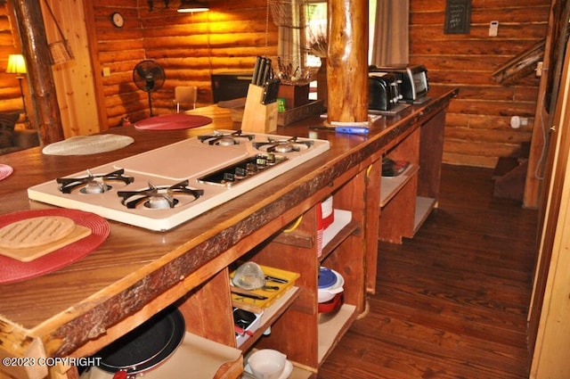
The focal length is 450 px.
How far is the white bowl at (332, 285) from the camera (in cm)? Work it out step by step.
Edges: (323, 266), (323, 303)
Actual size ≈ 16.9 cm
Size in the image = 303 - 266 = 37 px
Distance = focal length · actual size / size in the image = 450 · 16.9 / 37 = 205.5 cm
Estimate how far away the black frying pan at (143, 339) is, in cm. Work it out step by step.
Edges: (98, 368), (182, 313)
Actual size ≈ 27.5 cm
Size in the image = √((182 - 98)² + (368 - 313)²) = 100 px
Distance = focal length · actual size / size in the image = 450 · 27.5 / 100 = 123.8 cm
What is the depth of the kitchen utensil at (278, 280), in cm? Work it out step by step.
Edges: (264, 277), (288, 282)
Actual size ≈ 9.0 cm
Size in the image = √((288 - 264)² + (282 - 277)²) = 25 px
Distance = focal length · actual size / size in the image = 450 · 9.0 / 25 = 162.0 cm
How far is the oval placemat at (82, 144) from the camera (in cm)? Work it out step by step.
Edges: (42, 148), (134, 141)
Actual size ≈ 38.4 cm
Size in the image = √((134 - 42)² + (148 - 141)²) = 92 px
Distance = focal length · actual size / size in the image = 450 · 38.4 / 92 = 187.8 cm
